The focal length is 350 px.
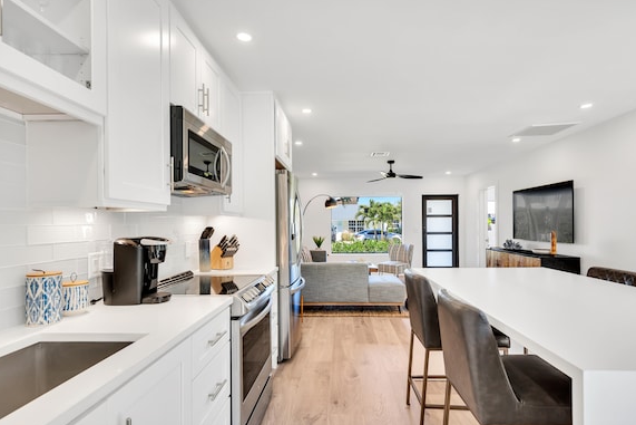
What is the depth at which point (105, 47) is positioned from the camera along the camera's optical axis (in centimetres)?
128

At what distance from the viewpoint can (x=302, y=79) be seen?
2799 millimetres

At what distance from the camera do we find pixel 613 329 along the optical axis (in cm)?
116

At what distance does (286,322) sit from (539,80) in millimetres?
2929

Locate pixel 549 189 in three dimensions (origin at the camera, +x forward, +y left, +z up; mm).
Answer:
(4868, -3313, 331)

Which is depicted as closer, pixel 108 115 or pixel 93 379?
pixel 93 379

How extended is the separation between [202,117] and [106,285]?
42.7 inches

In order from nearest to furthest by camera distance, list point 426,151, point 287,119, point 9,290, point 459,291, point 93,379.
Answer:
point 93,379
point 9,290
point 459,291
point 287,119
point 426,151

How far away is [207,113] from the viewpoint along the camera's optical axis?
7.33 ft

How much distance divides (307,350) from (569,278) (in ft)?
7.72

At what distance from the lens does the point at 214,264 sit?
2.80m

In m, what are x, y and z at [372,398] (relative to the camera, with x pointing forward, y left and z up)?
(2.48, -0.40, -1.36)

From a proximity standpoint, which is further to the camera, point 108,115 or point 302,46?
point 302,46

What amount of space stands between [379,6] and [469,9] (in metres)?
0.49

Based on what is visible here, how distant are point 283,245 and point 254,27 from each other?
5.48ft

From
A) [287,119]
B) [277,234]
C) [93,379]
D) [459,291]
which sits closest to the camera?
[93,379]

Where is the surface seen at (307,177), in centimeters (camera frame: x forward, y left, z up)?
(868, 24, 85)

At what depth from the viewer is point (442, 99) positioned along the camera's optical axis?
10.6 feet

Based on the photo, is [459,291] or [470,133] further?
[470,133]

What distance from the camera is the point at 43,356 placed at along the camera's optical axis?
46.7 inches

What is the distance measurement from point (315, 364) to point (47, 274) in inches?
92.9

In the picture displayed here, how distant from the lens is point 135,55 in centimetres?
148

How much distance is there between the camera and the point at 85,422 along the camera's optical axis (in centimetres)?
80
